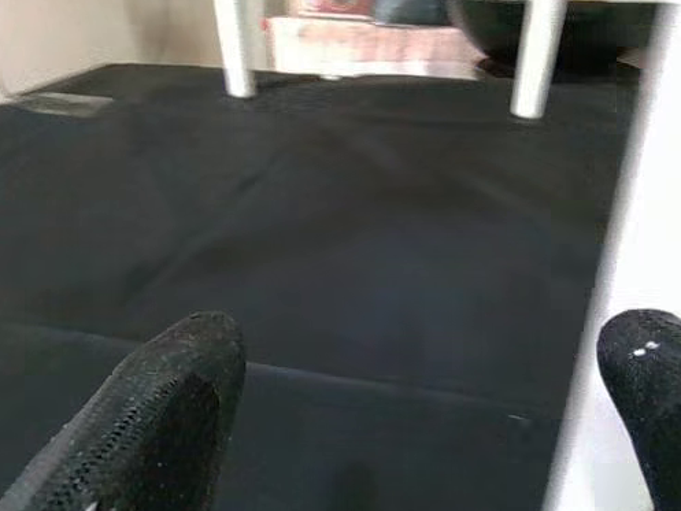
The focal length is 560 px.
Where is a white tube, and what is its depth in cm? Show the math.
Pixel: (529, 74)
Edges: (524, 23), (560, 29)
Apparent size = sqrt((560 - 524)**2 + (29 - 23)**2) = 36 px
Actual size ~ 3.2 cm
Depth = focal length * actual size / apparent size = 560 * 3.2 / 36 = 49.8 cm
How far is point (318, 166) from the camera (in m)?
0.442
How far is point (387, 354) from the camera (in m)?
0.253
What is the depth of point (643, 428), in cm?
8.6
